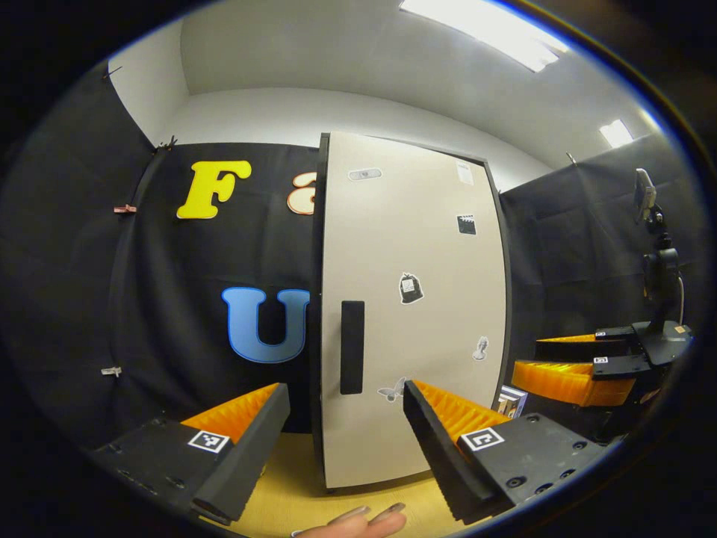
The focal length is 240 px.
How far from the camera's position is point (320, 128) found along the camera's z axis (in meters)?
1.09

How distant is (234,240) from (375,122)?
3.806 ft

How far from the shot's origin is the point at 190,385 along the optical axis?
63.0 cm

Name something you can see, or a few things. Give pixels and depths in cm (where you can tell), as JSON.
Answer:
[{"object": "tall beige cabinet door", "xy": [420, 314], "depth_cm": 36.8}, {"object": "light wooden table", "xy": [293, 486]}, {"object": "stand", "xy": [659, 269]}]

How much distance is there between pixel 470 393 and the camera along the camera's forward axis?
356 millimetres

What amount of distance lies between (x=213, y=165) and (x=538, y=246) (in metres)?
1.74

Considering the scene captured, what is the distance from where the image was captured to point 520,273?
1147 mm

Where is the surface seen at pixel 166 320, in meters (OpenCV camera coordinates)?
(-0.697, 0.213, 0.651)

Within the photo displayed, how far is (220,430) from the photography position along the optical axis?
73mm

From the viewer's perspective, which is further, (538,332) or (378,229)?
(538,332)

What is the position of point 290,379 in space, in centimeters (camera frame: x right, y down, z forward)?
(-24.1, 45.6, 75.3)

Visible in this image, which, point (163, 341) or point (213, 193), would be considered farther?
point (213, 193)

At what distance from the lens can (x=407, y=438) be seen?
0.32m

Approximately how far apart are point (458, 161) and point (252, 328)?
83.3 cm

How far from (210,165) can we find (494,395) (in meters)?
1.32

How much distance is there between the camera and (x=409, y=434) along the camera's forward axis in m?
0.32

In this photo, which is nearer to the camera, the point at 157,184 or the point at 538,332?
the point at 157,184

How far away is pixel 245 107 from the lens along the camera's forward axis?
0.98 meters
